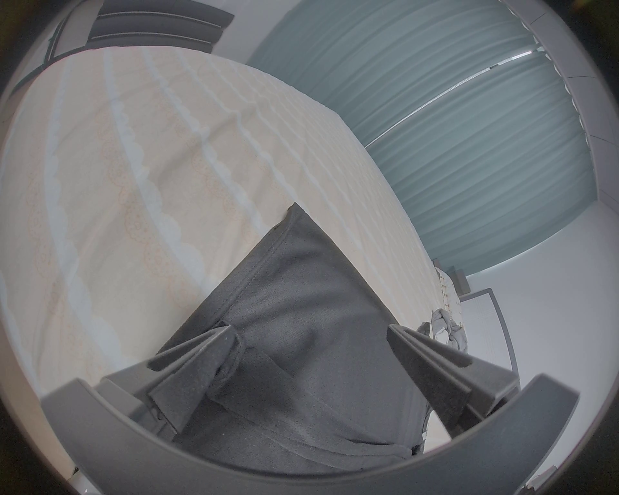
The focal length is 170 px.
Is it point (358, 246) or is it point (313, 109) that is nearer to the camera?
point (358, 246)

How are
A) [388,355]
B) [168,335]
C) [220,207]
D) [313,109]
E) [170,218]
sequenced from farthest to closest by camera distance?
[313,109] > [388,355] > [220,207] > [170,218] > [168,335]

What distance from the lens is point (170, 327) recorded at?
78mm

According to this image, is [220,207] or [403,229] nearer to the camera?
[220,207]

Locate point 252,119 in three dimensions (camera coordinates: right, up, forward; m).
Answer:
(-0.091, 0.210, 0.223)

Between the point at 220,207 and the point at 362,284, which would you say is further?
the point at 362,284

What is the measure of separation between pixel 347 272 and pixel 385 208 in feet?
1.62

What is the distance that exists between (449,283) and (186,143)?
66.32 inches

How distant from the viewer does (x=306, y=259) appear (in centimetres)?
17.9

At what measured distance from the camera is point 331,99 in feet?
3.92

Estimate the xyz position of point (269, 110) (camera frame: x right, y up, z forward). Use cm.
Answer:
(-8.0, 28.2, 27.8)

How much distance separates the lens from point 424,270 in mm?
759

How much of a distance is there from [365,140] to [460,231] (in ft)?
4.12

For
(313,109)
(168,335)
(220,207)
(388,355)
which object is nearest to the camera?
(168,335)

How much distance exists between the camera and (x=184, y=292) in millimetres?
93

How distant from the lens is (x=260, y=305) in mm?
125

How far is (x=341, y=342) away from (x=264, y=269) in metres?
0.12

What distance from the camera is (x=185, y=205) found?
0.11m

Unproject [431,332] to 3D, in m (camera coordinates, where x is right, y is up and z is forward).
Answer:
(0.447, -0.308, 0.483)

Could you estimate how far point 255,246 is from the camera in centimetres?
14.6

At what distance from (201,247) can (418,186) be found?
164.7cm

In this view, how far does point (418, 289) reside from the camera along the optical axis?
1.716ft

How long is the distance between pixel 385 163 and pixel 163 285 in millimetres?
1622
